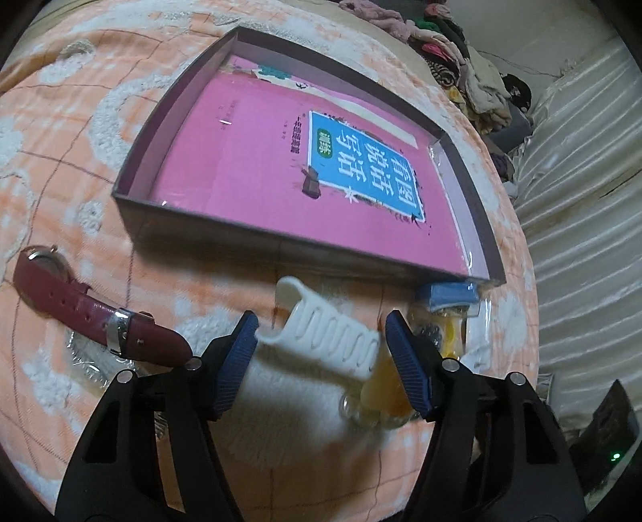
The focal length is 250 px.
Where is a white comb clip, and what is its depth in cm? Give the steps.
Location: (319, 334)
Opposite edges: (310, 361), (333, 306)
Size in pixels = √((333 - 310)² + (361 - 306)²) = 60 px
Real size ≈ 2.4 cm
Distance = focal length · real size / size in pixels = 250 · 2.4 / 60 = 10.0 cm
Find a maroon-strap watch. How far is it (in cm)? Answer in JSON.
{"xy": [145, 336], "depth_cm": 6.2}
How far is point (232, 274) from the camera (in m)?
0.115
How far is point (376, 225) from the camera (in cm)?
17.9
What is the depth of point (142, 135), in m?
0.075
